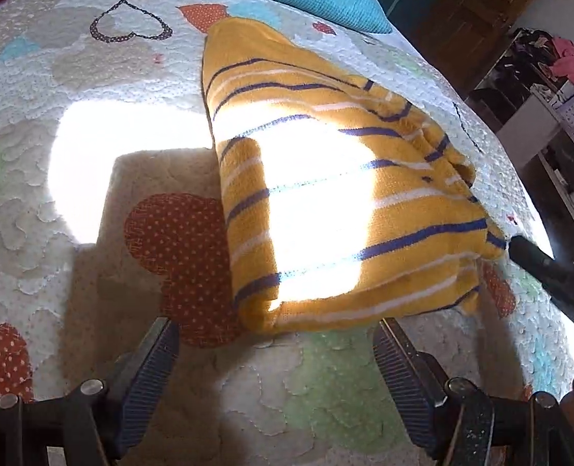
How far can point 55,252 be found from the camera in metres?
0.137

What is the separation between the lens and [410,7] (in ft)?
8.068

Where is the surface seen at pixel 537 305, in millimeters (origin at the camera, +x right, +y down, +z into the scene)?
(311, 88, 297)

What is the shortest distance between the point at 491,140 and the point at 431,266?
1.613 ft

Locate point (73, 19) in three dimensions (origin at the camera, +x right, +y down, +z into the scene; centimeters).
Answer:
(-25.0, -25.6, 25.1)

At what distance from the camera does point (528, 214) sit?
1.395 feet

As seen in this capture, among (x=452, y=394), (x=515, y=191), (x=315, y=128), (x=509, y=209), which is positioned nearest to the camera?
(x=452, y=394)

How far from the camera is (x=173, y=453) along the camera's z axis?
109mm

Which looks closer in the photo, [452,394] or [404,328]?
[452,394]

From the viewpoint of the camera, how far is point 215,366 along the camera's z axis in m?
0.141

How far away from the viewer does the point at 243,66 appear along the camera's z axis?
224 mm

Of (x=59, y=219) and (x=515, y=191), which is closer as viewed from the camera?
(x=59, y=219)

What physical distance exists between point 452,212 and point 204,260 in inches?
5.43

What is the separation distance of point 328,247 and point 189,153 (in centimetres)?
12.6

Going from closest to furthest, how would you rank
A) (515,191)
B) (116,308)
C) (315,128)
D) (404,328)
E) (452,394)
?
(452,394), (116,308), (315,128), (404,328), (515,191)

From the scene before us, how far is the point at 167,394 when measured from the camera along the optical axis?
125 mm

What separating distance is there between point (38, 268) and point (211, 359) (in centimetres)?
10.2

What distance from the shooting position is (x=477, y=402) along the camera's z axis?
0.062 metres

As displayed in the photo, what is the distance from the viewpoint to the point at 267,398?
141 mm

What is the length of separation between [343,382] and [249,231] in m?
0.098

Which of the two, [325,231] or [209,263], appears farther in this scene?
[209,263]

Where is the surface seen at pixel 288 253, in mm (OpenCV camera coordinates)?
(1, 9, 139)

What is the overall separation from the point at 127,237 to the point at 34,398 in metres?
0.101
